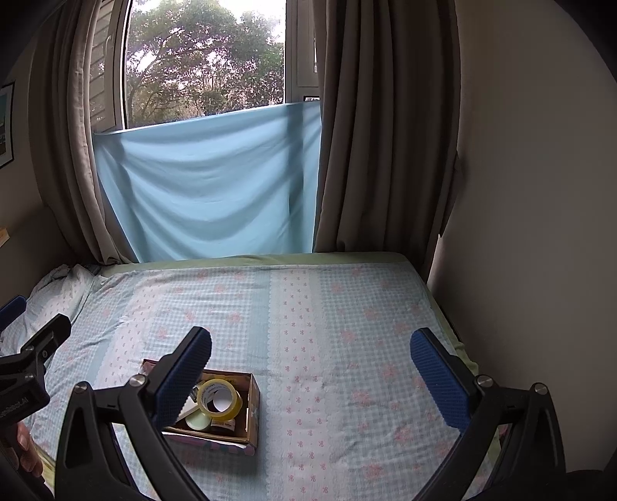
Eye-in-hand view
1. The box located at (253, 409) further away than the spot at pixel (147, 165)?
no
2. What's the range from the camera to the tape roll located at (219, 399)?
approx. 0.458 m
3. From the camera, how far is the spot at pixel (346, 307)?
approx. 0.766 m
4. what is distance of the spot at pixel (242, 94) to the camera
approx. 0.820 m
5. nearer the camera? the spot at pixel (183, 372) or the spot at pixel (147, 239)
the spot at pixel (183, 372)
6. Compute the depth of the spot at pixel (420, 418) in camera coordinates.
approx. 0.445 m
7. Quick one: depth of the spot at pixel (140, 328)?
approx. 0.664 m
